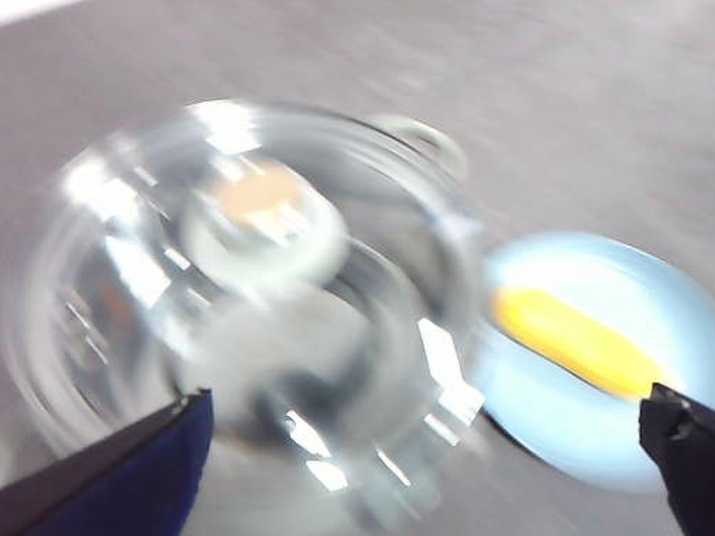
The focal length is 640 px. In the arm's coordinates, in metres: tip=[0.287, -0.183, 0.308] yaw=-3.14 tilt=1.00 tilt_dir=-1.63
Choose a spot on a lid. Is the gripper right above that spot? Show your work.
Lid: at (253, 278)
Where the gripper would land: below the image
Gap right in the image ≈ -0.072 m
Gap up in the image ≈ 0.122 m
Image right, in the arm's axes = (cos(yaw), sin(yaw)) = (cos(-3.14), sin(-3.14)) = (-1.000, -0.002)
Image up, in the arm's axes = (-sin(yaw), cos(yaw)) = (0.002, -1.000)
Move = gap right × image right + gap up × image up = -0.072 × (-1.000, -0.002) + 0.122 × (0.002, -1.000) = (0.072, -0.122) m
New position = tip + move = (0.287, -0.183) + (0.072, -0.122) = (0.359, -0.305) m
Distance to move = √(0.072² + (-0.122)²) = 0.142 m
Lined up (within 0.02 m)? 0.142 ≥ 0.02, so no
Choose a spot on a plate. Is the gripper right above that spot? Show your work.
Plate: at (674, 347)
Where the gripper would land: below the image
Gap right in the image ≈ 0.212 m
Gap up in the image ≈ 0.190 m
Image right, in the arm's axes = (cos(yaw), sin(yaw)) = (cos(-3.14), sin(-3.14)) = (-1.000, -0.002)
Image up, in the arm's axes = (-sin(yaw), cos(yaw)) = (0.002, -1.000)
Move = gap right × image right + gap up × image up = 0.212 × (-1.000, -0.002) + 0.190 × (0.002, -1.000) = (-0.212, -0.190) m
New position = tip + move = (0.287, -0.183) + (-0.212, -0.190) = (0.075, -0.373) m
Distance to move = √((-0.212)² + (-0.190)²) = 0.285 m
Lined up (within 0.02 m)? 0.285 ≥ 0.02, so no
